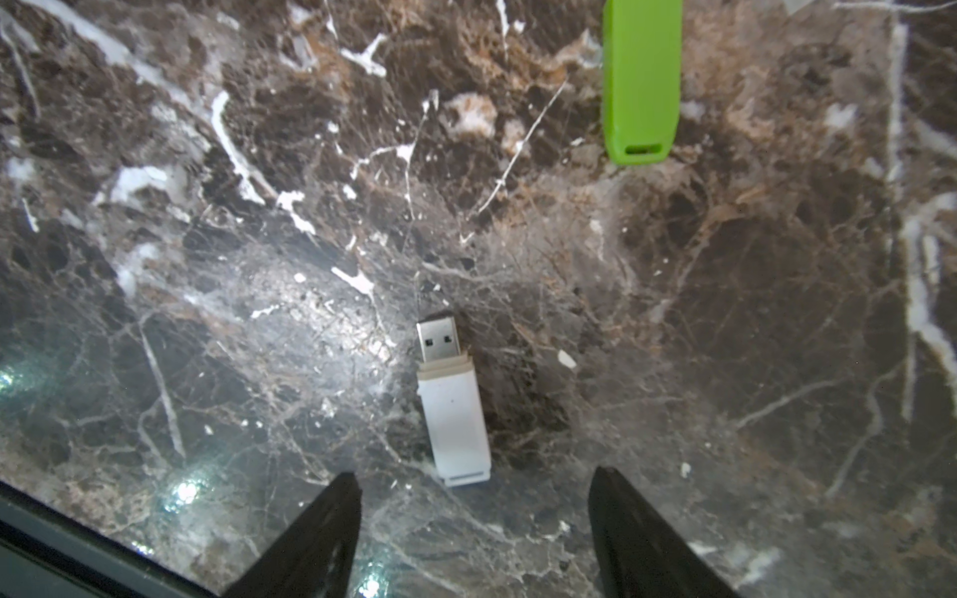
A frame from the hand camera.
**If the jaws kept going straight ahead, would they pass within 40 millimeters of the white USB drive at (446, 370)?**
Yes

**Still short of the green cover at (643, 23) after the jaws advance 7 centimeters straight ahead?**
No

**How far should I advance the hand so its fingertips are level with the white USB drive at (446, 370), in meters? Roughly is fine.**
~0.02 meters

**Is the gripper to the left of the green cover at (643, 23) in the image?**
Yes

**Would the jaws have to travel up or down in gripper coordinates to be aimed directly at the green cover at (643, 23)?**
Up

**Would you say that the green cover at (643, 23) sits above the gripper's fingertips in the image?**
Yes

